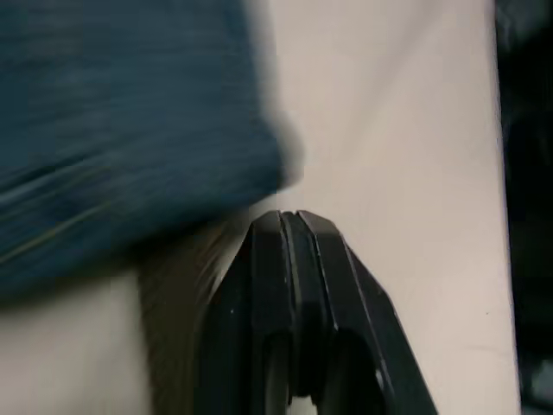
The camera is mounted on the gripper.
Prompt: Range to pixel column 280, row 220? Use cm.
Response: Close to 8.1 centimetres.

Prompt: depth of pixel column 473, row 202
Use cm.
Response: About 13.7 centimetres.

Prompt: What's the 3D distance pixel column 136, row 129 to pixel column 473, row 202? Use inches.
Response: Roughly 5.1 inches in a straight line.

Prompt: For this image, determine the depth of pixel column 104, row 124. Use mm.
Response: 71 millimetres from the camera.

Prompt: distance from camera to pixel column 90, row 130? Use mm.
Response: Pixel column 90, row 130 sits about 70 millimetres away.

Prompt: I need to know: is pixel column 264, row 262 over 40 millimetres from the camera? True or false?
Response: true

